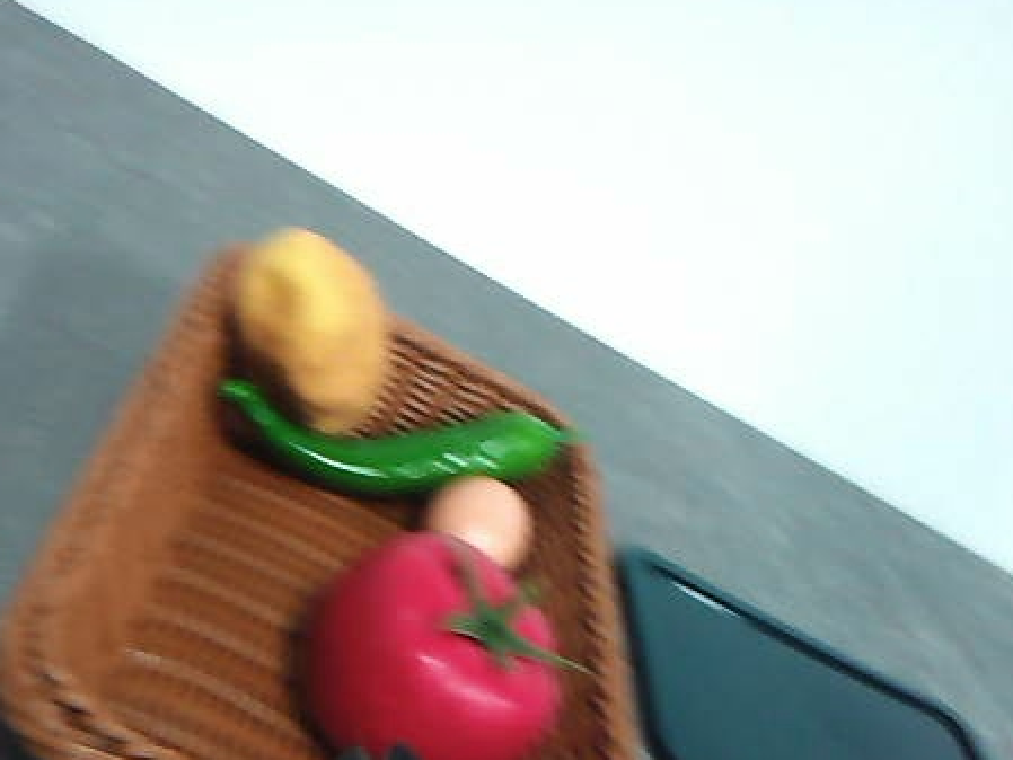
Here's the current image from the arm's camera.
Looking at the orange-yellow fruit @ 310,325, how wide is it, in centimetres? approx. 7.8 cm
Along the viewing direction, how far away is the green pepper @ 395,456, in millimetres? approx. 438 mm
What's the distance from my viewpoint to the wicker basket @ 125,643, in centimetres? approx. 32.6 cm
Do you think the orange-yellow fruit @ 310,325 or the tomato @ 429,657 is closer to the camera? the tomato
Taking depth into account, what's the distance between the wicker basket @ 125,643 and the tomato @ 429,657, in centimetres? approx. 9.9 cm
